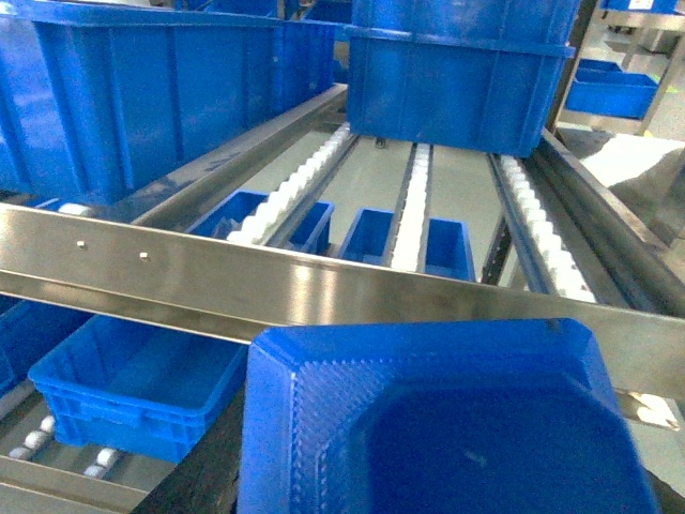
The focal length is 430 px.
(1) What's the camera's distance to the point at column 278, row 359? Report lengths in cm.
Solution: Around 7.3 cm.
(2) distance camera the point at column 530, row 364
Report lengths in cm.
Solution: Maybe 6.8 cm.
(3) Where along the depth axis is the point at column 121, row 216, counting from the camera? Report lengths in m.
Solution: Close to 0.378 m.
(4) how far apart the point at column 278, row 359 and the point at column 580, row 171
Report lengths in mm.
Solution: Close to 643 mm.
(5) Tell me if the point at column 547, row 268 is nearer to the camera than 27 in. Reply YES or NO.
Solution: YES.
